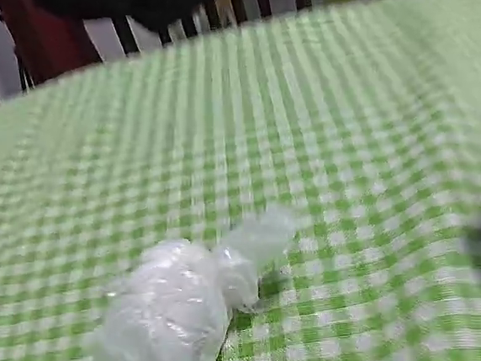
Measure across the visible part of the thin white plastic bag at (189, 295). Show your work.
Physical span ≈ 4.2 cm
Opposite edges: (140, 264), (229, 320)
Span in pixels = √((229 − 140)² + (320 − 264)²) = 105 px
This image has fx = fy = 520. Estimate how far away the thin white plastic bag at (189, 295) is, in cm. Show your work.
Distance from the camera = focal length × physical span / span in pixels = 520 × 4.2 / 105 = 20.8 cm
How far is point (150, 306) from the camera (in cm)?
19.4
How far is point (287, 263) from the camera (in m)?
0.240
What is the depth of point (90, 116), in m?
0.391
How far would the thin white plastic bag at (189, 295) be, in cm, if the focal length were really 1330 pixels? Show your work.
Distance from the camera = focal length × physical span / span in pixels = 1330 × 4.2 / 105 = 53.2 cm
